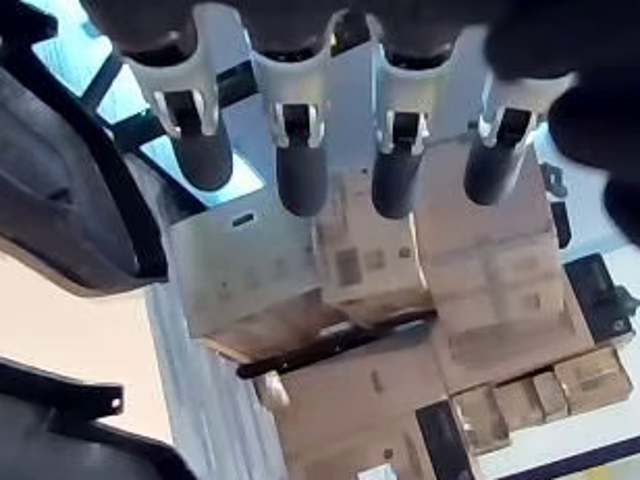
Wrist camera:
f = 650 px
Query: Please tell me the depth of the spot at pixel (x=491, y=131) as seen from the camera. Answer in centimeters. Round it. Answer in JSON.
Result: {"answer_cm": 20}
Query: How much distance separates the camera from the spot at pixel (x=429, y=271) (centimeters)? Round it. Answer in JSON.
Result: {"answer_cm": 148}
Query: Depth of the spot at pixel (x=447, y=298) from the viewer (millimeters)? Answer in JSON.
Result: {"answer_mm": 1561}
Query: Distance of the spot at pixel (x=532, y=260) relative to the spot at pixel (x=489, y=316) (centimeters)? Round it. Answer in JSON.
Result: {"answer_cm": 21}
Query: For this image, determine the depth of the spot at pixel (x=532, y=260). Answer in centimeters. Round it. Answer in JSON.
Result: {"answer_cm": 146}
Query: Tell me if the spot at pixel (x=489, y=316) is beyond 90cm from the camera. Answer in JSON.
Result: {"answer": true}
